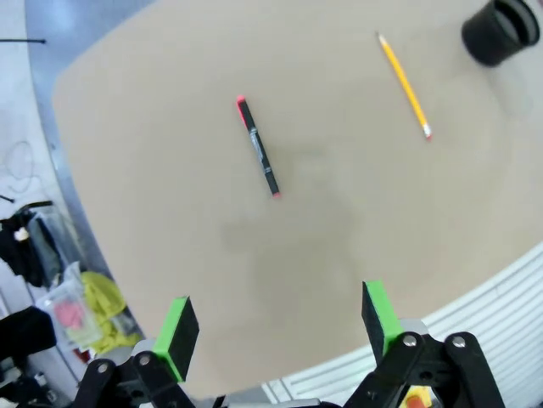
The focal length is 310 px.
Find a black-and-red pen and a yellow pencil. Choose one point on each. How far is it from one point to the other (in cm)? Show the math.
Black-and-red pen: pixel (256, 147), depth ≈ 38.1 cm
Yellow pencil: pixel (403, 77), depth ≈ 35.7 cm
Gap across the image ≈ 21.6 cm
Depth gap = 38.1 - 35.7 = 2.4 cm
Distance = √(gap across the image² + depth gap²) = √(21.6² + 2.4²) = 21.7 cm
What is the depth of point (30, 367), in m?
1.69
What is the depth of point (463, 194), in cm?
36.9
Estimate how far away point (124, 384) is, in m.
0.09
